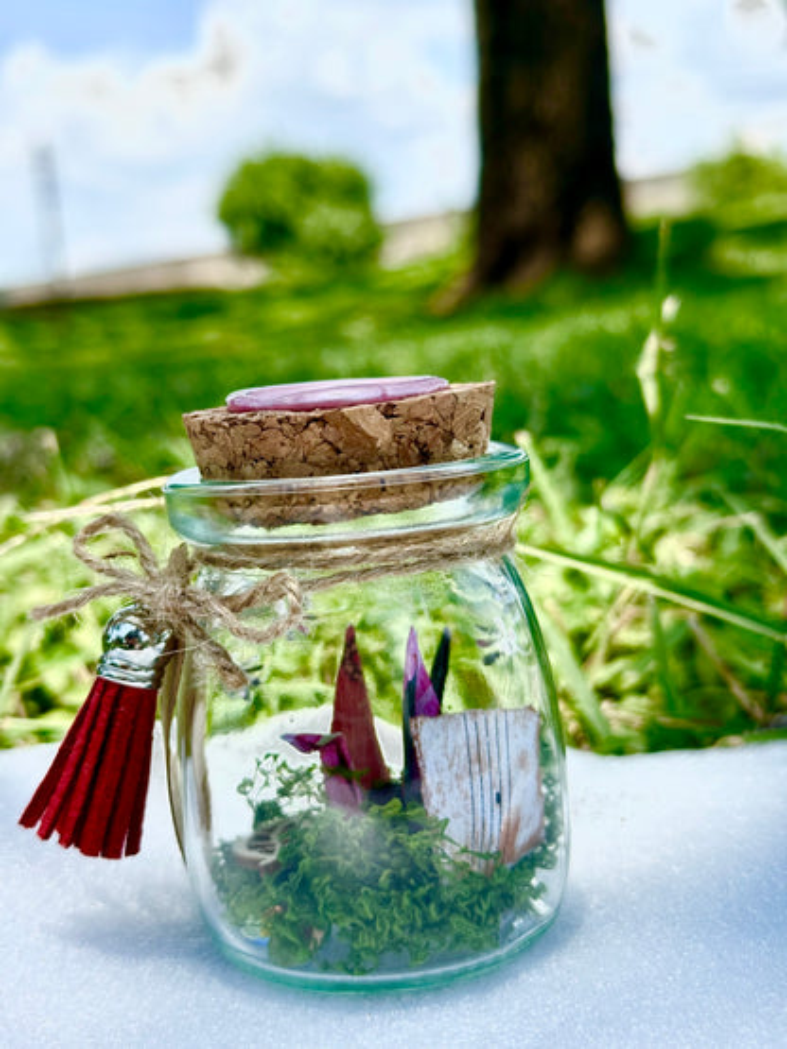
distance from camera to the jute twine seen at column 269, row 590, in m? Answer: 0.263 m.
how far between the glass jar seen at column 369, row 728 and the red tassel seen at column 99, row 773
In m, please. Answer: 0.044 m.
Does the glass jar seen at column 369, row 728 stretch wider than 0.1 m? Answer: Nope.
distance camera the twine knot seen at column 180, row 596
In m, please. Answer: 0.273 m.
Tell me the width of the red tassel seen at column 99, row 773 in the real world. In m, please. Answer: 0.015 m.
